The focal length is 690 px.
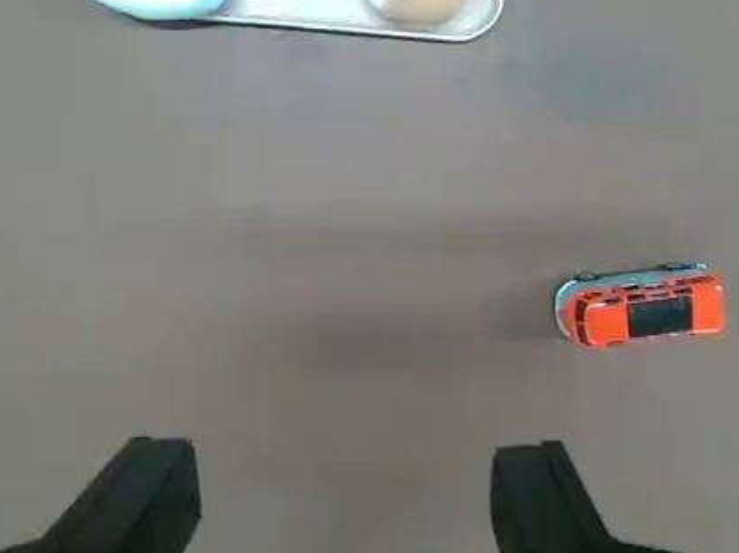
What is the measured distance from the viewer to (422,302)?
0.57 m

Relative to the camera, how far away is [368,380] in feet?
1.93

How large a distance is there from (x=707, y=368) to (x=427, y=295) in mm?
249

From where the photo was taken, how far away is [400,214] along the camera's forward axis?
1.814 ft

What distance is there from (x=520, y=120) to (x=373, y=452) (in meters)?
0.30

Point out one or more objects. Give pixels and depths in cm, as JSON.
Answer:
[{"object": "tiny red-orange toy bus", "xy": [641, 305], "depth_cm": 51.7}]

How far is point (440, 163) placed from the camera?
54.3cm

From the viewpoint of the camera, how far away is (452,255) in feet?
1.84

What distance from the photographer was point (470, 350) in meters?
0.58

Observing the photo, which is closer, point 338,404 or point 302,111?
point 302,111

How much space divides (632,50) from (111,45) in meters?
0.40

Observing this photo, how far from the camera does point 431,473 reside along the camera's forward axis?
60.7 cm

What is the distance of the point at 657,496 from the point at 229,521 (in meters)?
0.38

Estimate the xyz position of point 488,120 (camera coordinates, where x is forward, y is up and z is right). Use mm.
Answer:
(534, 123, 93)

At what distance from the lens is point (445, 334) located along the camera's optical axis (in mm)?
576

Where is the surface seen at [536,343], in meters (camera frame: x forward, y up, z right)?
(0.578, -0.056, 0.140)

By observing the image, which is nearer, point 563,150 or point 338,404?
point 563,150

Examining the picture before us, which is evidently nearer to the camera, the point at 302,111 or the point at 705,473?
the point at 302,111
